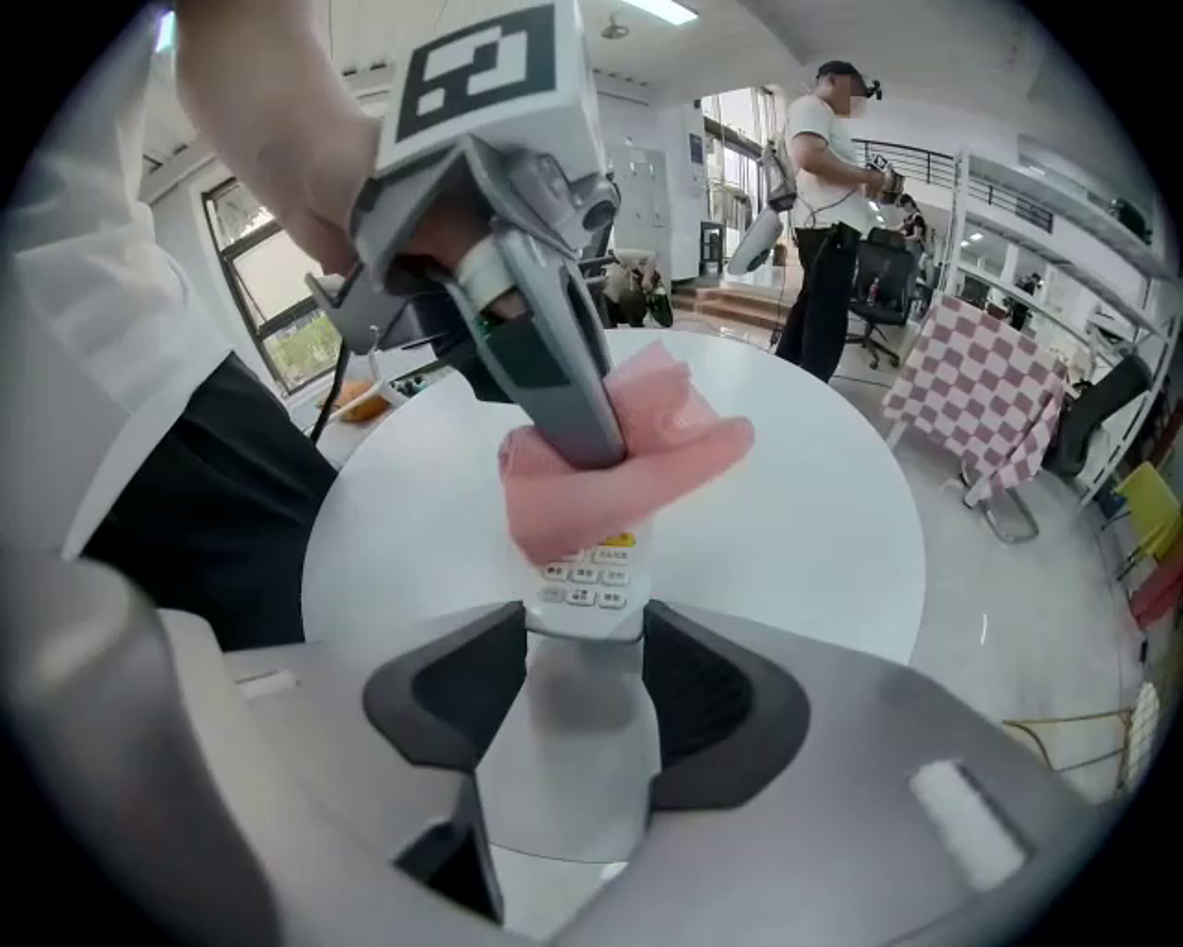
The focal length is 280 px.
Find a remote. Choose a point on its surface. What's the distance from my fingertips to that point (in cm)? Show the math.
Where the fingertips would meet: pixel (570, 601), depth ≈ 10.7 cm
Remote: pixel (588, 596), depth ≈ 9.8 cm
Forward = object depth − fingertip depth = 9.8 − 10.7 = -0.9 cm
Right of the fingertips ≈ 0.7 cm
Down from the fingertips ≈ -0.6 cm
Distance = √(forward² + right² + down²) = √((-0.9)² + 0.7² + (-0.6)²) = 1.3 cm
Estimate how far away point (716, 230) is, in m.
3.385
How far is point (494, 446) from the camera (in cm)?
23.4
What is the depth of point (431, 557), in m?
0.157
